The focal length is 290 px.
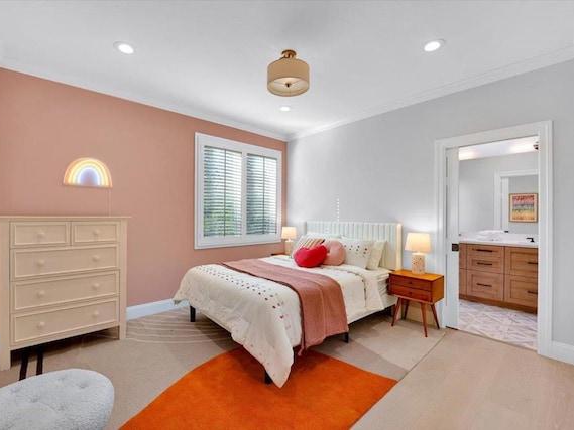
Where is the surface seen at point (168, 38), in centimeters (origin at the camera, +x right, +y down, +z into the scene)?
(-99, -148, 239)

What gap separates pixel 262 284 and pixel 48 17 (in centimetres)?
272

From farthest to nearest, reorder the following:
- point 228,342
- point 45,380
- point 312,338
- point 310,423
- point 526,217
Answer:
point 526,217 > point 228,342 > point 312,338 > point 310,423 > point 45,380

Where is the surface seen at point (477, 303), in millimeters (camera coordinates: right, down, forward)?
(2856, 1337, 4490)

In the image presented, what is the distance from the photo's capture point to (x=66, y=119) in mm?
2989

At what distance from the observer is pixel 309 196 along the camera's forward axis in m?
4.99

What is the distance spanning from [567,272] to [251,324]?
281cm

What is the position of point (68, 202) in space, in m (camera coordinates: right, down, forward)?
(-2.36, -0.13, 3.01)

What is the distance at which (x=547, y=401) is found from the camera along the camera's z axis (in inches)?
83.6

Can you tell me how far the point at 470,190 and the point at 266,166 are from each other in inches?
143

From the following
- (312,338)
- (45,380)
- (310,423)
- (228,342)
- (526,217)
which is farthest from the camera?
(526,217)

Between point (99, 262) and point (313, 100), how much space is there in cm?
306

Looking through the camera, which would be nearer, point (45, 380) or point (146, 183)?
point (45, 380)

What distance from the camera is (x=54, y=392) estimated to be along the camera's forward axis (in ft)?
4.38

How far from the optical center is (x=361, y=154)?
424cm

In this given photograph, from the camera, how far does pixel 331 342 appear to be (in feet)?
9.80

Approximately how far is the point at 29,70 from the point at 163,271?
2.56m

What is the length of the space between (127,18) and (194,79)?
0.99 metres

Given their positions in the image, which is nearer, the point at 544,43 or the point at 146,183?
the point at 544,43

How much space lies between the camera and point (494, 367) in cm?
258

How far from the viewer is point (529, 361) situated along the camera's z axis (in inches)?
106

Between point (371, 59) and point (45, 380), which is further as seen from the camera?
point (371, 59)

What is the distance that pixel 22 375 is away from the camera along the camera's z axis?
221 centimetres
